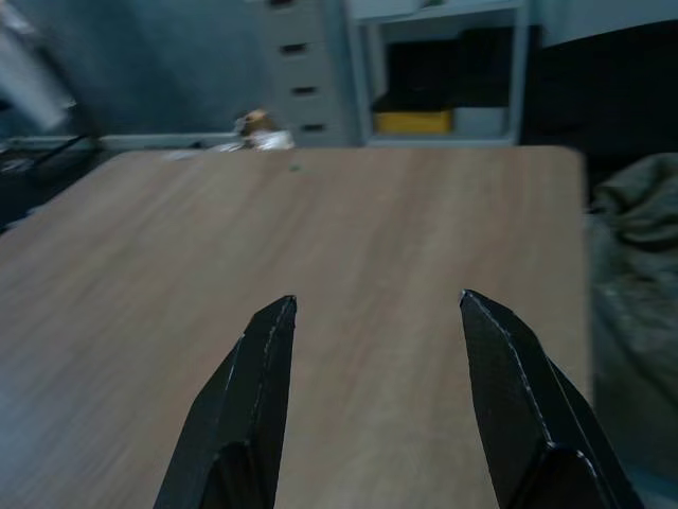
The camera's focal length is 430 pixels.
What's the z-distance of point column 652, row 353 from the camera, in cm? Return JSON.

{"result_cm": 62.3}

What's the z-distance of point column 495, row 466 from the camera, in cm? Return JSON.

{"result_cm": 8.0}

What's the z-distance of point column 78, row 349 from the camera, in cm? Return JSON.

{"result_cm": 36.5}

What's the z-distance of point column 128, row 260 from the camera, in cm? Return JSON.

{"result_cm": 45.2}

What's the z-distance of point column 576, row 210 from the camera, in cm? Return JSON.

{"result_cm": 37.6}

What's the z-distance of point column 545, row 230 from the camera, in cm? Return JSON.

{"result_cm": 36.6}

